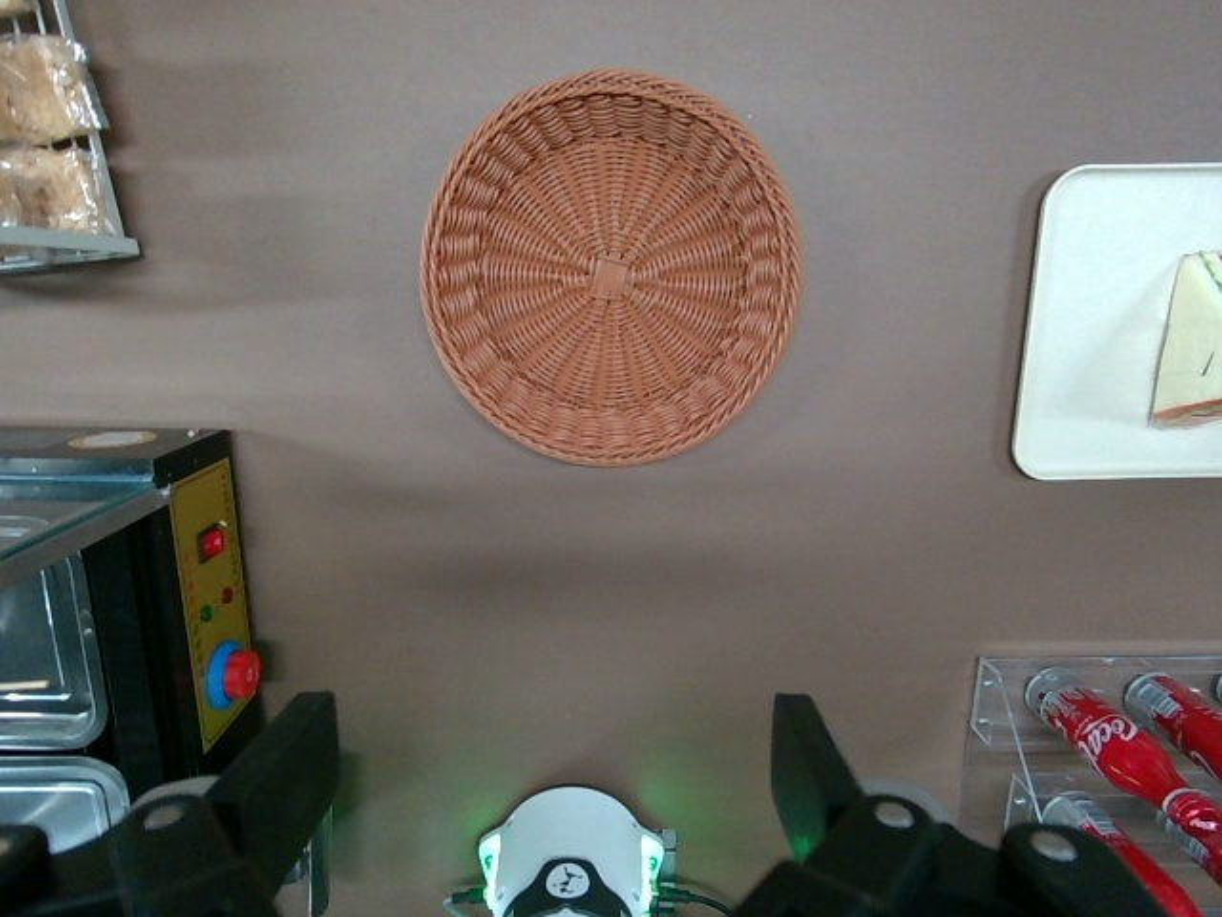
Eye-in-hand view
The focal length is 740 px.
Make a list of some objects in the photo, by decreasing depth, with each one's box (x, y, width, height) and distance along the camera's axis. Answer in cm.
clear acrylic rack: [959, 655, 263, 262]; 74.1 cm
red soda bottle: [1125, 672, 97, 107]; 69.0 cm
white rectangular tray: [1012, 164, 210, 316]; 61.7 cm
round wicker basket: [420, 71, 380, 395]; 60.4 cm
red soda bottle: [1025, 669, 197, 216]; 60.2 cm
silver metal tray: [0, 556, 109, 195]; 59.4 cm
silver metal tray: [0, 757, 130, 95]; 58.6 cm
black yellow toaster oven: [0, 428, 262, 399]; 56.4 cm
plastic wrapped bread: [0, 147, 115, 88]; 55.7 cm

